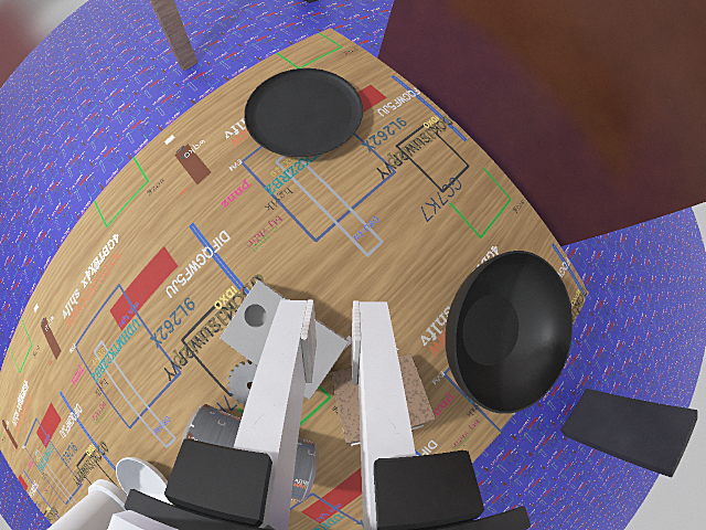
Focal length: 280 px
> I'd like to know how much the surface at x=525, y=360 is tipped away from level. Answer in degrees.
38°
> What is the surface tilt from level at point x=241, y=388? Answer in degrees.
1°
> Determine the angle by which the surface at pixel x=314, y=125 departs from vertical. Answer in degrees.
90°
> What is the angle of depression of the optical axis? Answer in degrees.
79°
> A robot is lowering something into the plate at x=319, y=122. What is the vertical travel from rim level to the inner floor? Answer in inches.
0.3 in
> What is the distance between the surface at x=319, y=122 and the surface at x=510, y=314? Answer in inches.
12.8 in
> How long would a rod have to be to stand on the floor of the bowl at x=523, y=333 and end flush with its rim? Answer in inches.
2.2 in
